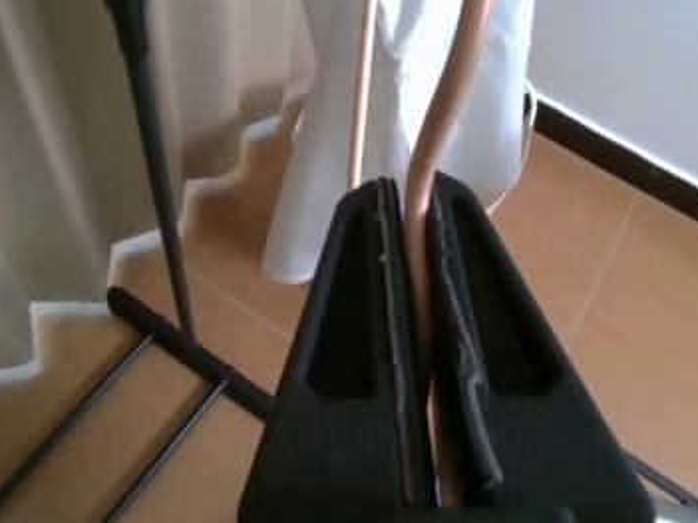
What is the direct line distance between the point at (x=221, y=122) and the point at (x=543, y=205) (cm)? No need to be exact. 76
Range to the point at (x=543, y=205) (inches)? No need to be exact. 60
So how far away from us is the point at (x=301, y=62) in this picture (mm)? 1428
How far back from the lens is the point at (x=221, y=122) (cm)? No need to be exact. 128
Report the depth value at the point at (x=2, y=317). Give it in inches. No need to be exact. 40
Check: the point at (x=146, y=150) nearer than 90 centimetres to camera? yes
